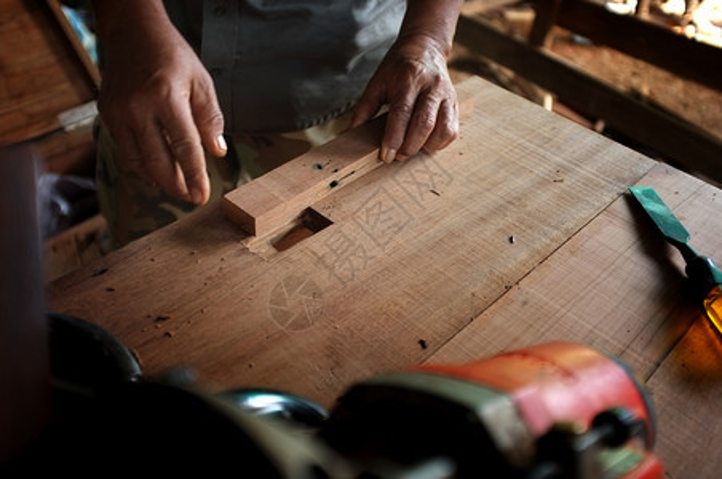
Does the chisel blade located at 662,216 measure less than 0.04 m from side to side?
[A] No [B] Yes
B

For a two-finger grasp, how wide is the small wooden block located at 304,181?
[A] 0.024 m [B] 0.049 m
B

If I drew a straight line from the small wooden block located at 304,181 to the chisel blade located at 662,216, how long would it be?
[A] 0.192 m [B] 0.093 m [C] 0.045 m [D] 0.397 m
D

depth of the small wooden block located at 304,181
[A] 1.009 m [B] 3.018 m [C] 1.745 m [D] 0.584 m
A

